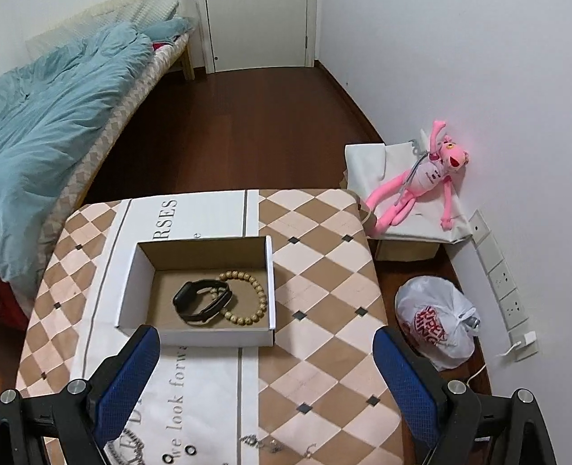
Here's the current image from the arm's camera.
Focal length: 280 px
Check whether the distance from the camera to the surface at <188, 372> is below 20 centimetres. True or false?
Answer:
False
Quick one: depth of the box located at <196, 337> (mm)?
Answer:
275
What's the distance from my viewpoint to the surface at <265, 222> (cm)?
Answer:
44
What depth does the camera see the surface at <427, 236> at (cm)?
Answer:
75
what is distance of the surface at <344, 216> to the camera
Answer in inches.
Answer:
18
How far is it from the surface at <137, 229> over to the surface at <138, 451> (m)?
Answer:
0.35
